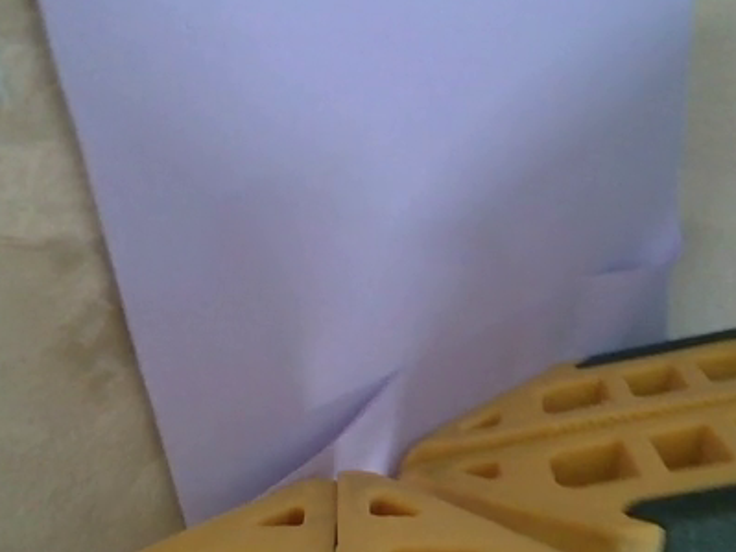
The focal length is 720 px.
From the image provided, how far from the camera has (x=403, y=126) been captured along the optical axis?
0.090 metres

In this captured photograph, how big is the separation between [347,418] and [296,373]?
0.042ft

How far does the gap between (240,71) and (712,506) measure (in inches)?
2.70

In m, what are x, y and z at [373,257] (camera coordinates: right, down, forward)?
(0.001, -0.002, 0.094)

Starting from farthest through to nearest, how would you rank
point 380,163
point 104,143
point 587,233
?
point 587,233, point 380,163, point 104,143

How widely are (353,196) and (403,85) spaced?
1.5 centimetres

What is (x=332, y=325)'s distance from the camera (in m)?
0.094

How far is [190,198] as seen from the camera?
77 mm

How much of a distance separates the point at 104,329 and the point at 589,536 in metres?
0.058

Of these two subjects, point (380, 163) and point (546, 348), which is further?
point (546, 348)

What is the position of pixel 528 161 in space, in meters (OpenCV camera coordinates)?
(0.023, -0.017, 0.105)

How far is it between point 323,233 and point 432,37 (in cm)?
2.8

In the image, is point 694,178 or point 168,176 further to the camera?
point 694,178

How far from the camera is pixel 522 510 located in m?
0.088

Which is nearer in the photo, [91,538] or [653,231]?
[91,538]

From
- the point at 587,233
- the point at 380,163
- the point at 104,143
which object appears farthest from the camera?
the point at 587,233

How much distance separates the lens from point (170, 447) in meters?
0.086

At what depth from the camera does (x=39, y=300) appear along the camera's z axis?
0.071 m

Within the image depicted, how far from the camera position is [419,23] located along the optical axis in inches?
3.39

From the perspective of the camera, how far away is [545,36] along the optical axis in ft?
0.325

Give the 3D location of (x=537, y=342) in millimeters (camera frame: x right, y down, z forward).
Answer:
(28, 11, 121)

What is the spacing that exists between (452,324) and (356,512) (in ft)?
0.118

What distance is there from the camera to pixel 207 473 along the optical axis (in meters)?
0.090
